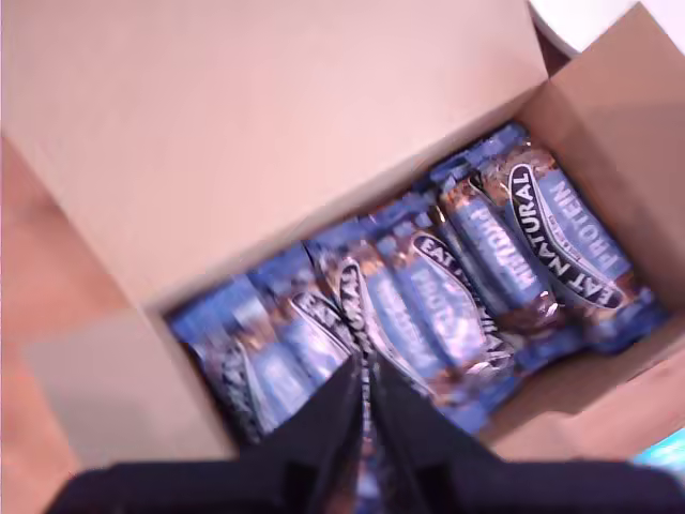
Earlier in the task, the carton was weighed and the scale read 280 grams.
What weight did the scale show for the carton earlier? The scale showed 280 grams.
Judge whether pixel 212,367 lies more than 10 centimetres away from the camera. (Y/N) Y
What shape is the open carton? Rectangular
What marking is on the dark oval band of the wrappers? White capital letters reading EAT NATURAL
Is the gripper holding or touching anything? The gripper's jaws are over the bars at the near side of the carton, but it isn't clear whether they are touching one.
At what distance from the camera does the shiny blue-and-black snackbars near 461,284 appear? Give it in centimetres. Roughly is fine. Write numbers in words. twenty-nine centimetres
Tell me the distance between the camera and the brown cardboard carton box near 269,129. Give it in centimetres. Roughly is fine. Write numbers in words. twenty-one centimetres
